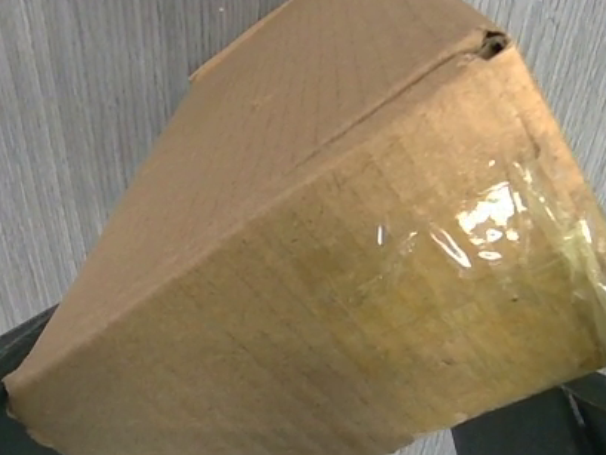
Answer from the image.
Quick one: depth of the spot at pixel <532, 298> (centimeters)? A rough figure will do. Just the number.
8

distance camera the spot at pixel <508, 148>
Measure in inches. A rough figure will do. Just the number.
3

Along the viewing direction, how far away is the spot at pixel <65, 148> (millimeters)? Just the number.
262

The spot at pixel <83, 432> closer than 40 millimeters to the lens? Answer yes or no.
No.

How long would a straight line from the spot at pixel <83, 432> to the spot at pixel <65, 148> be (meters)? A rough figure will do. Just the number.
0.20

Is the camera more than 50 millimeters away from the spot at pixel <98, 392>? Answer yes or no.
Yes.

